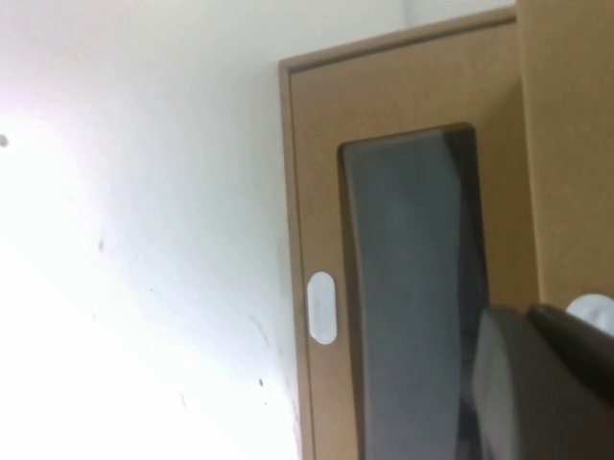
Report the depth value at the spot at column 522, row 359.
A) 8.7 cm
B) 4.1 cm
A)
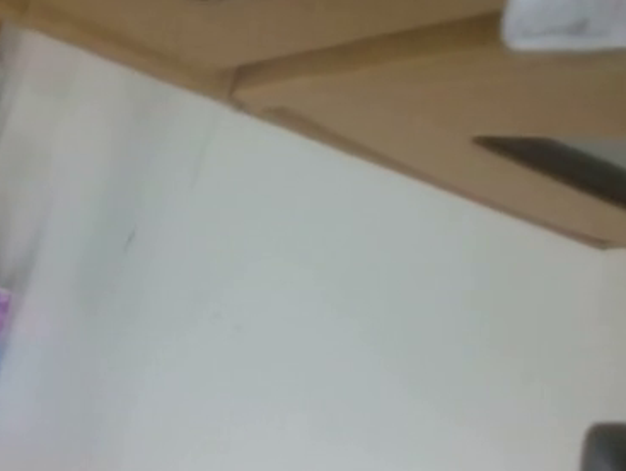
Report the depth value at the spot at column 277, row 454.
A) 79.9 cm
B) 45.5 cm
B)
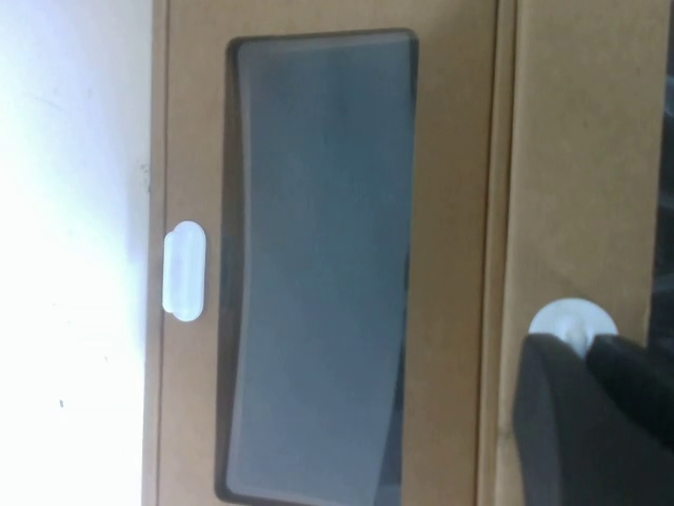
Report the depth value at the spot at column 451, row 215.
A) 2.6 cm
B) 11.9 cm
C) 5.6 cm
B)
